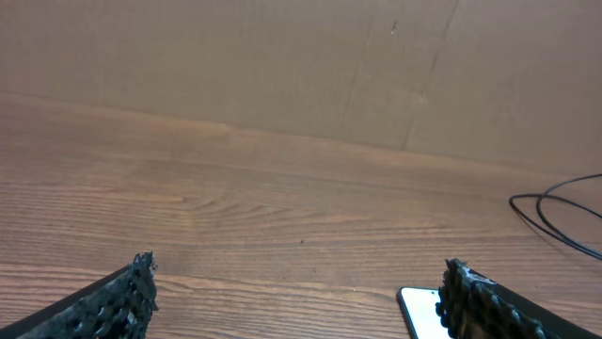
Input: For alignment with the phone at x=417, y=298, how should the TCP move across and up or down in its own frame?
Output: It needs 11.8 centimeters to the right and 18.0 centimeters down.
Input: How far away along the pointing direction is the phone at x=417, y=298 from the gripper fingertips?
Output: Approx. 15.0 centimeters.
